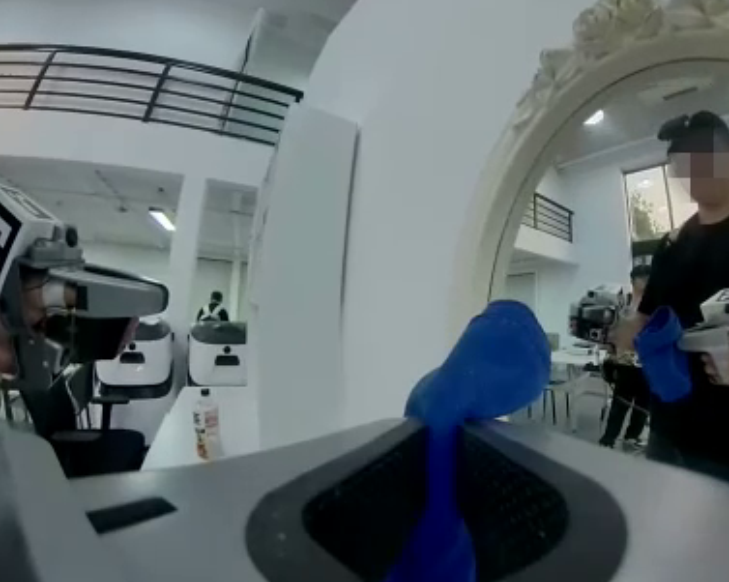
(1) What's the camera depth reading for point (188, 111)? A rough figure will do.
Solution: 282 cm.
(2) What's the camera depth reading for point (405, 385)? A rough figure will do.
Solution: 58 cm.
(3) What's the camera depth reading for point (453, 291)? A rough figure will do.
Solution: 39 cm.
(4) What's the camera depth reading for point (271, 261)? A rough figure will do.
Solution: 87 cm.
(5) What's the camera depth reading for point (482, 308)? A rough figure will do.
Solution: 36 cm.
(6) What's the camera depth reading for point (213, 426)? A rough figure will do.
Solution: 91 cm.
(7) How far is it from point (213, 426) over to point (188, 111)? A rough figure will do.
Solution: 339 cm.
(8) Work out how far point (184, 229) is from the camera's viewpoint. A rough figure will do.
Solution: 273 cm.
